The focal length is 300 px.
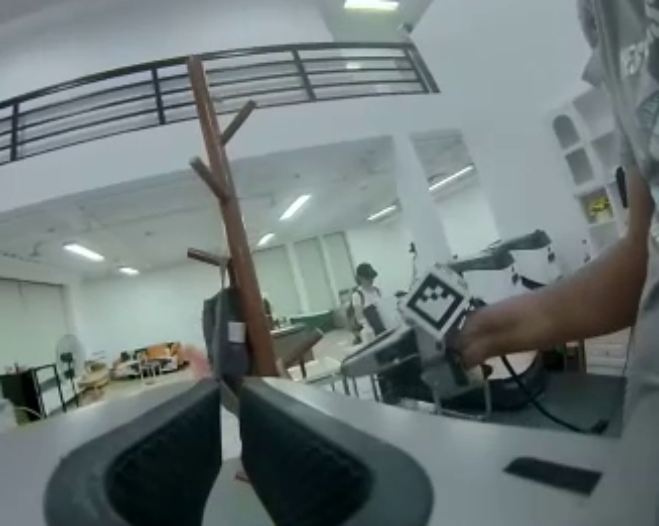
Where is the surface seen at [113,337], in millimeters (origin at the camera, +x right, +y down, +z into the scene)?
(-4250, 1660, 5099)

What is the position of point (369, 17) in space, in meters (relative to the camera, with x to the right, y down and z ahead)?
(0.735, -3.184, 3.420)

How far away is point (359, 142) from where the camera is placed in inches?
109.65

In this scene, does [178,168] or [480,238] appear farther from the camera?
[480,238]

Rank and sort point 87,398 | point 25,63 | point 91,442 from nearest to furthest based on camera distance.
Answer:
1. point 91,442
2. point 25,63
3. point 87,398

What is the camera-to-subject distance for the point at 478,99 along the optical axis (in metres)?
2.79

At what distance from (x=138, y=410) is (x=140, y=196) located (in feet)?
10.54

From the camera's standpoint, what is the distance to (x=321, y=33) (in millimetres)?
3032

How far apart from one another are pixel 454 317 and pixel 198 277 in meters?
6.21

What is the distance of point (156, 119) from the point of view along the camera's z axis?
2208 mm

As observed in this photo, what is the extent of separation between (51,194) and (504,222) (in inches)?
162.14

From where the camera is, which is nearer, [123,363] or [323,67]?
[323,67]

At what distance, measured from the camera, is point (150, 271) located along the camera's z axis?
5.51 m

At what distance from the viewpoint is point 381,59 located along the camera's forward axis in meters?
3.17

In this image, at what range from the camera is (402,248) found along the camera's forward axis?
19.106 feet

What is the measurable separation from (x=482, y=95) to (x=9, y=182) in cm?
439.3

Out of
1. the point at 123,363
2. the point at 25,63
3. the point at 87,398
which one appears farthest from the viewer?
the point at 123,363

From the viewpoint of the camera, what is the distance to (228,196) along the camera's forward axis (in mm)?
428

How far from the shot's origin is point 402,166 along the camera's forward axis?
285.4 cm

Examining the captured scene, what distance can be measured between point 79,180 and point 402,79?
345.3cm

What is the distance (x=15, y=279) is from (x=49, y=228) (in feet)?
5.77

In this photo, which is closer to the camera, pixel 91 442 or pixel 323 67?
pixel 91 442

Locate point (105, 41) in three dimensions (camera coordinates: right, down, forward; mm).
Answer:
(-2192, -2361, 2097)
